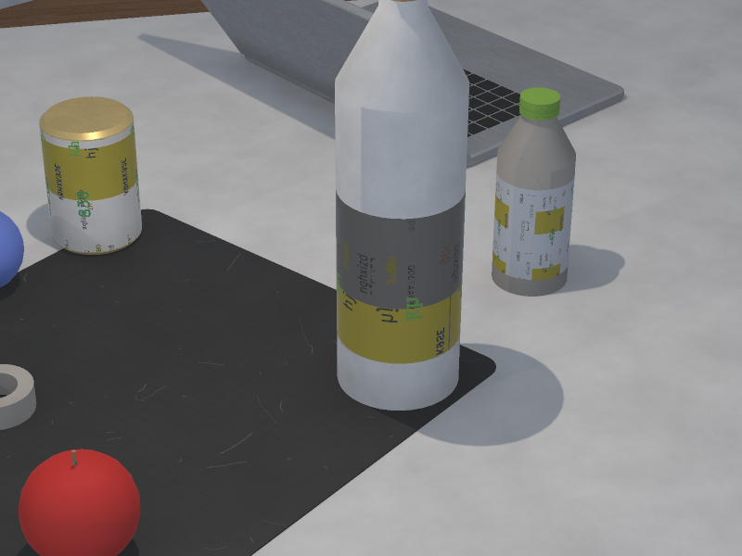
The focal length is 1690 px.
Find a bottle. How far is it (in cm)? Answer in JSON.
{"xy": [533, 199], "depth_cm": 127.6}
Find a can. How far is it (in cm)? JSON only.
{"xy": [91, 174], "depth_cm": 132.8}
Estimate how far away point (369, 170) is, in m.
1.096
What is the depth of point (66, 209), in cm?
134.9
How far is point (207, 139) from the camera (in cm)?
155.0
